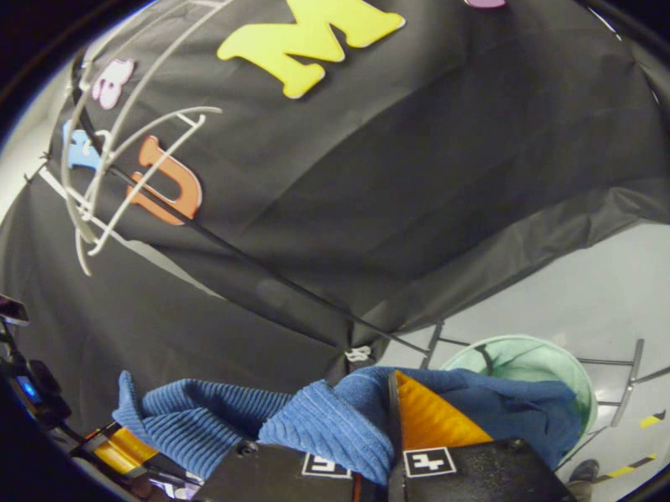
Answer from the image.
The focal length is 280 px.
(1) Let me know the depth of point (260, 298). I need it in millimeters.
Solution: 1051 mm
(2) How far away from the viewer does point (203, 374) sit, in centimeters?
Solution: 95.8 cm
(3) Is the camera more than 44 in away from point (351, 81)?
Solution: no
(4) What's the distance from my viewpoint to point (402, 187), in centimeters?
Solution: 72.4 cm
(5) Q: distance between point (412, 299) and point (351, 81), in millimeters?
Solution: 1054 mm
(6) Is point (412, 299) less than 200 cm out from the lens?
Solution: yes
